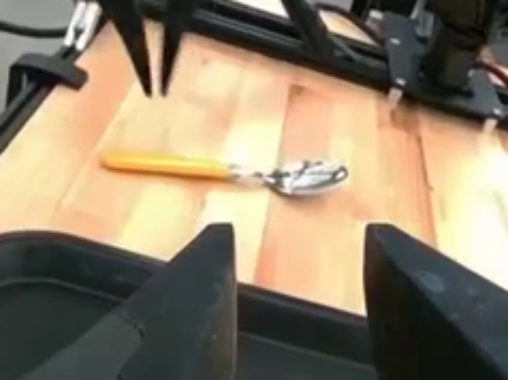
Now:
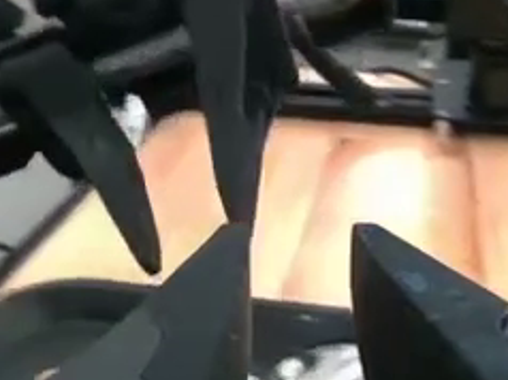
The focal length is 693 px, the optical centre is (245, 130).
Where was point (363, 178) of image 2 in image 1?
[323, 138]
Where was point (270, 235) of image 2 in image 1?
[235, 190]
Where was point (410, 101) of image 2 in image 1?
[368, 59]
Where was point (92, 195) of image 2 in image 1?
[40, 110]
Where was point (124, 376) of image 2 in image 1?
on the gripper
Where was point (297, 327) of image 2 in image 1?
[285, 322]
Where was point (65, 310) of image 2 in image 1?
[34, 267]
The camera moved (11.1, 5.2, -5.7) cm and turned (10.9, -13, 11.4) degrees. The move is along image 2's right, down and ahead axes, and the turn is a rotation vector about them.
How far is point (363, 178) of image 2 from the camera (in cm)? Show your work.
Same point in image 1: (323, 138)
Lens distortion: small
Corrected for the turn = (323, 138) rotated by (-10.9, 13, -11.4) degrees = (506, 242)
Shift in x = 506 - 363 = 143 px
Pixels from centre = 506 - 245 = 261 px
Depth = (focal length × move right - pixels from centre × move ahead) / shift = (693 × 11.1 - 261 × (-5.7)) / 143 = (7692.3 - (-1487.7)) / 143 = 9180 / 143 = 64.2 cm
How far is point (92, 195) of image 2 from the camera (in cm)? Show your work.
Same point in image 1: (40, 110)
Lens distortion: small
Corrected for the turn = (40, 110) rotated by (-10.9, 13, -11.4) degrees = (213, 266)
Shift in x = 213 - 92 = 121 px
Pixels from centre = 213 - 245 = -32 px
Depth = (focal length × move right - pixels from centre × move ahead) / shift = (693 × 11.1 - (-32) × (-5.7)) / 121 = (7692.3 - 182.4) / 121 = 7509.9 / 121 = 62.1 cm
